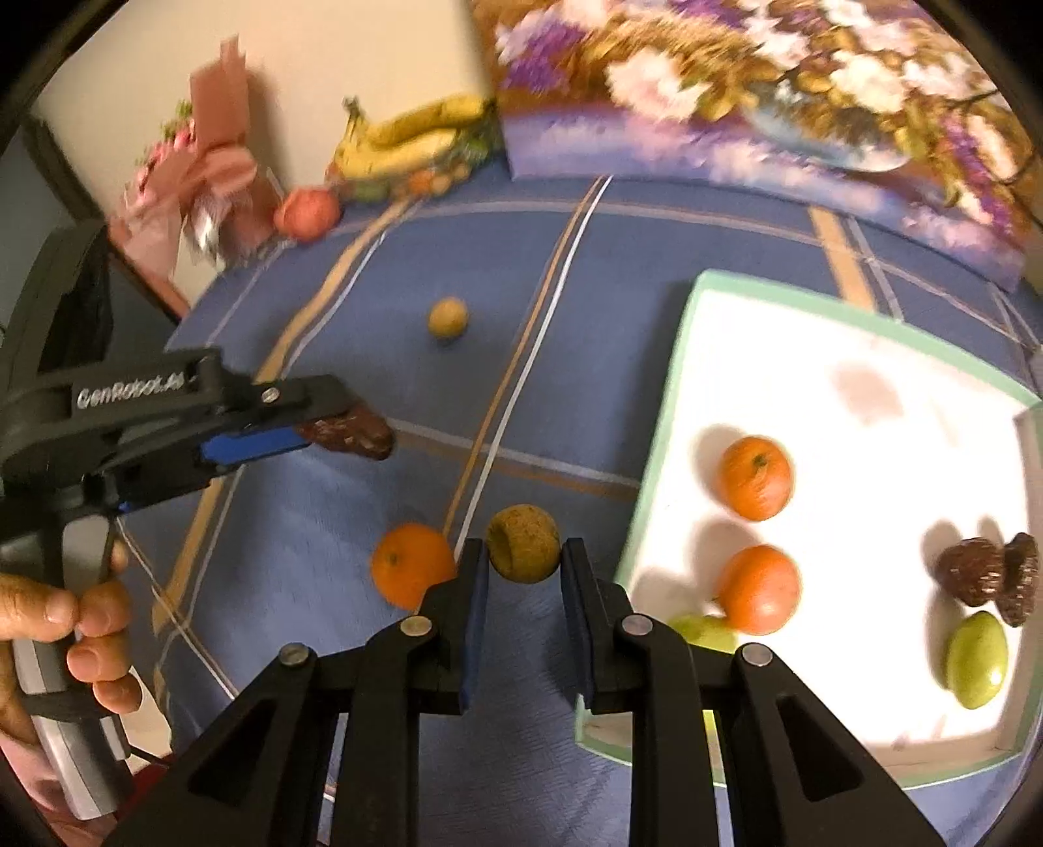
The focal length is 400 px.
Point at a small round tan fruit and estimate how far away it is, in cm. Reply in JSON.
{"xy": [447, 322], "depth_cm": 23.9}
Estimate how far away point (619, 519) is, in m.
0.17
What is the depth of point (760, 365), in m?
0.18
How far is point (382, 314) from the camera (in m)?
0.28
